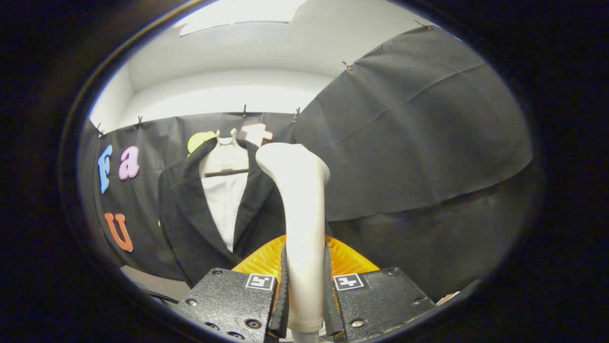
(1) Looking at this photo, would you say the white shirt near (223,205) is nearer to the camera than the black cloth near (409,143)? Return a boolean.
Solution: true
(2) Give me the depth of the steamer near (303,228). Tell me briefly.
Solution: Estimated at 11.1 centimeters.
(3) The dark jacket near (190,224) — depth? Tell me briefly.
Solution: Looks like 20.2 centimeters.
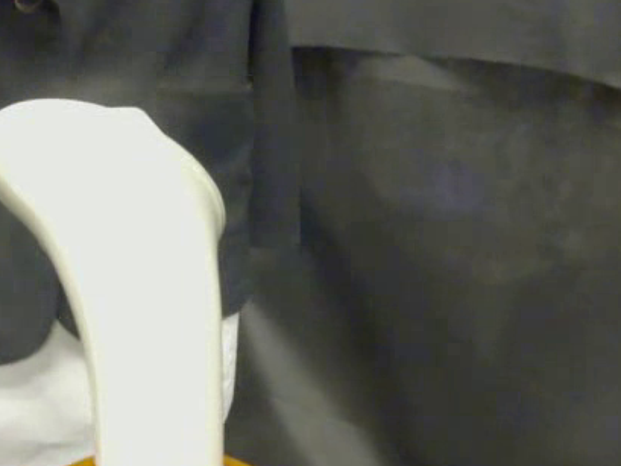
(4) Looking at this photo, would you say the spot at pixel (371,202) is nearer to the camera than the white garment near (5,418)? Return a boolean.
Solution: false
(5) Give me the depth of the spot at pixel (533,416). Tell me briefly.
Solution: Estimated at 56.8 centimeters.
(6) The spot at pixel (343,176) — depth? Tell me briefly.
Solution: Looks like 71.2 centimeters.
